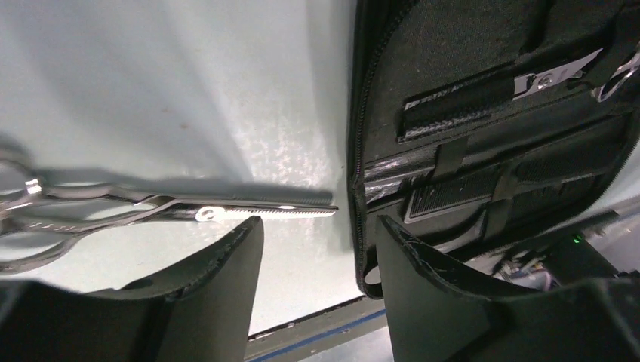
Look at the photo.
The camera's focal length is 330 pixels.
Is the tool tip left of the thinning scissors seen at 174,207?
nope
